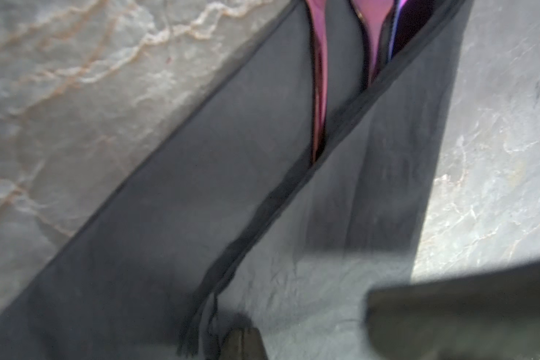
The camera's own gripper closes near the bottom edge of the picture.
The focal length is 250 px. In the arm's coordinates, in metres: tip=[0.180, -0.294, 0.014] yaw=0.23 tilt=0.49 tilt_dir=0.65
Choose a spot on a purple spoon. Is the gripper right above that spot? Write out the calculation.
Purple spoon: pixel (366, 4)
Going straight down, the gripper lands at: (235, 346)
Gap right in the picture ≈ 0.048 m
Gap up in the picture ≈ 0.112 m
Picture right, in the arm's axes = (cos(yaw), sin(yaw)) = (cos(0.23), sin(0.23)) = (0.974, 0.228)
Picture up, in the arm's axes = (-sin(yaw), cos(yaw)) = (-0.228, 0.974)
Move = gap right * picture right + gap up * picture up = 0.048 * (0.974, 0.228) + 0.112 * (-0.228, 0.974) = (0.021, 0.120) m
Target = tip + move = (0.180, -0.294) + (0.021, 0.120) = (0.201, -0.174) m
Length of the move = sqrt(0.021^2 + 0.120^2) = 0.122 m
Lined up (within 0.02 m)? 0.122 >= 0.02, so no
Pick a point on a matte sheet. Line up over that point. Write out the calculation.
Matte sheet: pixel (230, 234)
Going straight down, the gripper lands at: (235, 346)
Gap right in the picture ≈ -0.002 m
Gap up in the picture ≈ 0.043 m
Picture right, in the arm's axes = (cos(yaw), sin(yaw)) = (cos(0.23), sin(0.23)) = (0.974, 0.228)
Picture up, in the arm's axes = (-sin(yaw), cos(yaw)) = (-0.228, 0.974)
Move = gap right * picture right + gap up * picture up = -0.002 * (0.974, 0.228) + 0.043 * (-0.228, 0.974) = (-0.012, 0.041) m
Target = tip + move = (0.180, -0.294) + (-0.012, 0.041) = (0.168, -0.253) m
Length of the move = sqrt((-0.012)^2 + 0.041^2) = 0.043 m
Lined up before moving (within 0.02 m)? 0.043 >= 0.02, so no
